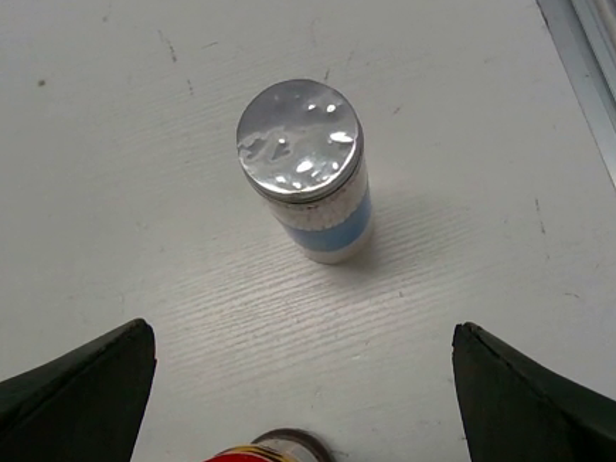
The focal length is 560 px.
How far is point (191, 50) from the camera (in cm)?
43.5
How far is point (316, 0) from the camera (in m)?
0.430
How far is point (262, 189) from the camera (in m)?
0.251
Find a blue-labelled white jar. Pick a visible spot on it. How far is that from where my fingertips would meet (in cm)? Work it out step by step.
Where the fingertips would meet: at (302, 333), depth ≈ 14.9 cm
Blue-labelled white jar: at (299, 129), depth ≈ 24.9 cm
Forward = object depth − fingertip depth = 24.9 − 14.9 = 10.0 cm
Right of the fingertips ≈ -0.6 cm
Down from the fingertips ≈ -8.0 cm
Total distance = √(forward² + right² + down²) = √(10.0² + (-0.6)² + (-8.0)²) = 12.8 cm
